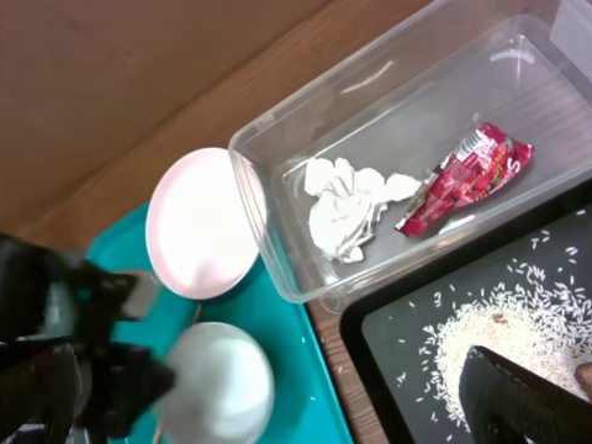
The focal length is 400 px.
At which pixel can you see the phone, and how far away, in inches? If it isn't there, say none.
none
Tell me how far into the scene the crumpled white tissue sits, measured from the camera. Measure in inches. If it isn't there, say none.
16.1 in
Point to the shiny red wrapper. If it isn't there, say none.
[466, 175]
